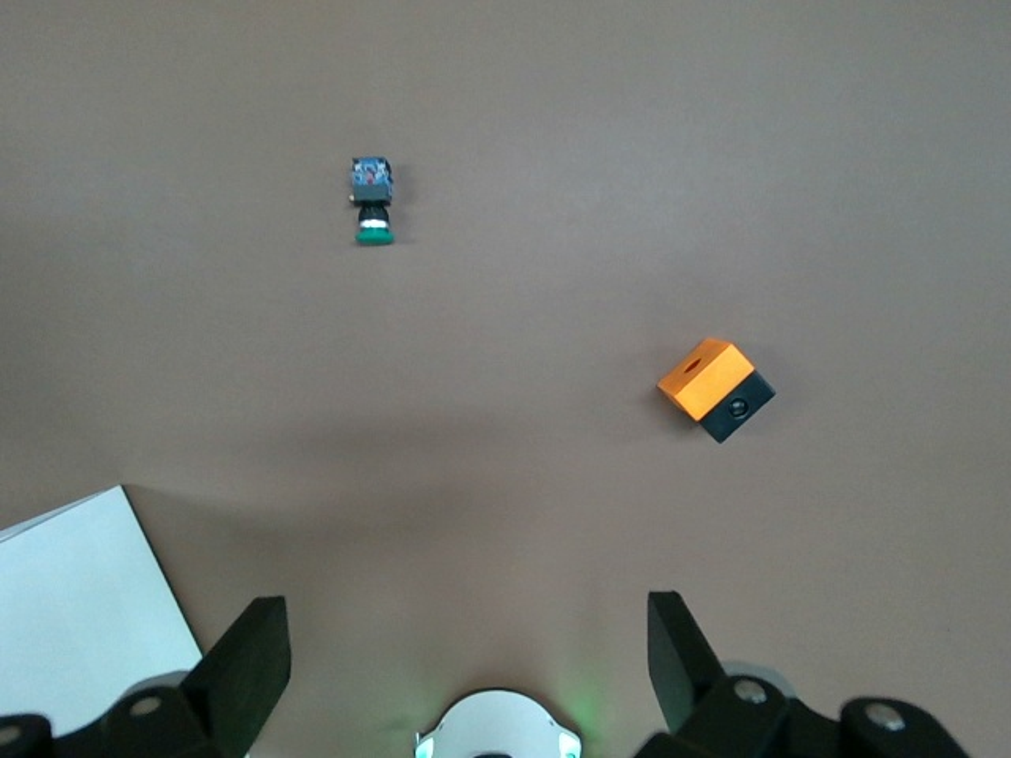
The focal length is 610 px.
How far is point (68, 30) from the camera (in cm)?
59.4
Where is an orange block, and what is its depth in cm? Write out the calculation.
Location: (714, 367)
Endpoints: (676, 404), (737, 348)
Apparent size = √((737 − 676)² + (404 − 348)²) = 83 px
Real size ≈ 7.5 cm
Depth = focal length × real size / apparent size = 610 × 7.5 / 83 = 55.1 cm
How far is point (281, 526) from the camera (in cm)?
67.0
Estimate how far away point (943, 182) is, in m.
0.608
